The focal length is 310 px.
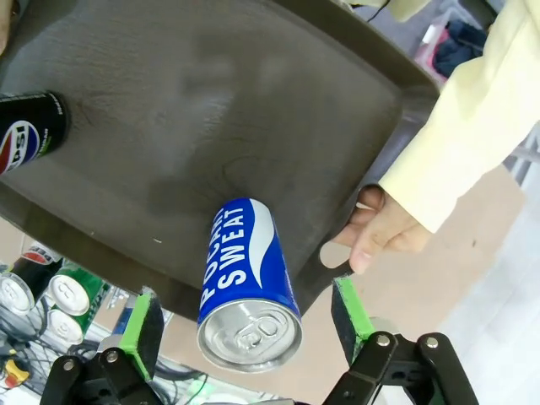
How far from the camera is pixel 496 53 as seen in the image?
0.602ft

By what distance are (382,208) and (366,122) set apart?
2.92 inches

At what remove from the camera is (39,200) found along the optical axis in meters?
0.232

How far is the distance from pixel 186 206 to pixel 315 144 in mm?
119

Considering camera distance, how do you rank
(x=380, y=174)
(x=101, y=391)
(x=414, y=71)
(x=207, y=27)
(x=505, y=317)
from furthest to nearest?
(x=505, y=317), (x=380, y=174), (x=414, y=71), (x=207, y=27), (x=101, y=391)

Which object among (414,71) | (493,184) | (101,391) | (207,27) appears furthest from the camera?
(493,184)

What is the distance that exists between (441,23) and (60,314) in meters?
1.557

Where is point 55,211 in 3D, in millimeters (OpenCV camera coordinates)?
(-201, 3, 238)

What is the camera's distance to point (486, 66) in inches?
7.54

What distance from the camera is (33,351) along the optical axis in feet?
2.042

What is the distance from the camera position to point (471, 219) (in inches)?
18.01

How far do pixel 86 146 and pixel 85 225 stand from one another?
7.4cm

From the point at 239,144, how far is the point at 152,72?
0.091 meters

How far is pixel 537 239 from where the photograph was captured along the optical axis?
1183 mm

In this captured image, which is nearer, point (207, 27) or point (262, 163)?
point (207, 27)

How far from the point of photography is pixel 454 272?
1.605ft

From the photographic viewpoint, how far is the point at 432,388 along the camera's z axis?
0.081 meters

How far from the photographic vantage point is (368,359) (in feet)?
0.281

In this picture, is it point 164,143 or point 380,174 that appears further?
point 380,174

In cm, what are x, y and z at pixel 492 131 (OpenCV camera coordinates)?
(17.1, -6.0, 18.9)

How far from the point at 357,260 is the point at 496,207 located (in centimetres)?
39.6

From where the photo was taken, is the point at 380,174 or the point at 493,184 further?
the point at 493,184

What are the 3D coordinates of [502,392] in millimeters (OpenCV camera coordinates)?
(1010, 804, 883)
